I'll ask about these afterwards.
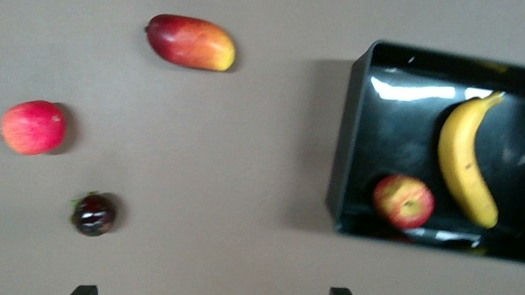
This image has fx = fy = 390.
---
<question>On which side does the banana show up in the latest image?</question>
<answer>right</answer>
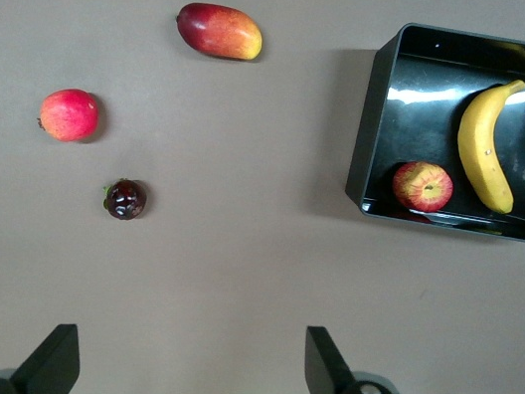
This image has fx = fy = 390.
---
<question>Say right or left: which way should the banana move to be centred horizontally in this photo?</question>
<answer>left</answer>
